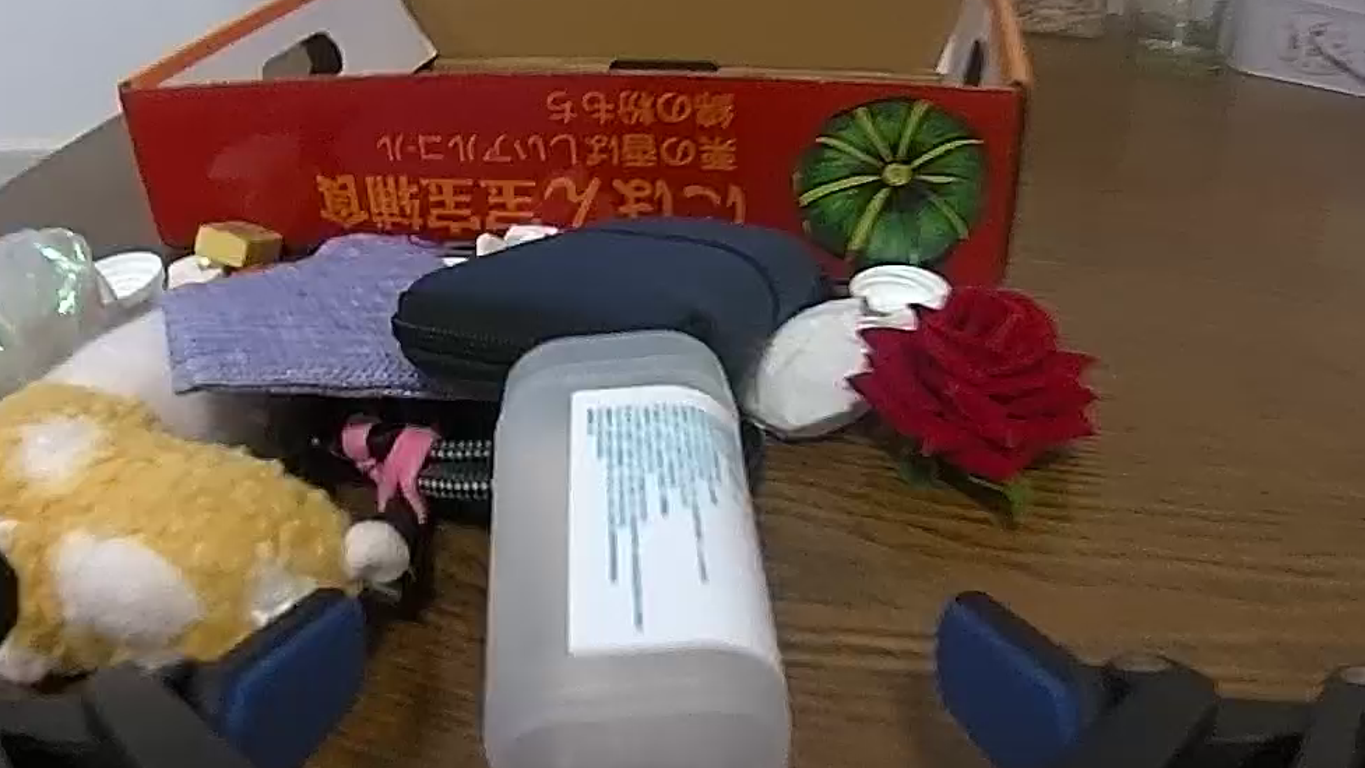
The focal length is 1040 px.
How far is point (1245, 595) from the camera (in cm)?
20.9
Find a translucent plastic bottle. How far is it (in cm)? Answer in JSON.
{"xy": [634, 683], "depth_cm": 12.8}
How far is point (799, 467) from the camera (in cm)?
26.1
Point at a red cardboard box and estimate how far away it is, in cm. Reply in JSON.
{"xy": [829, 91], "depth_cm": 30.2}
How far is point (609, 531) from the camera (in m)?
0.15
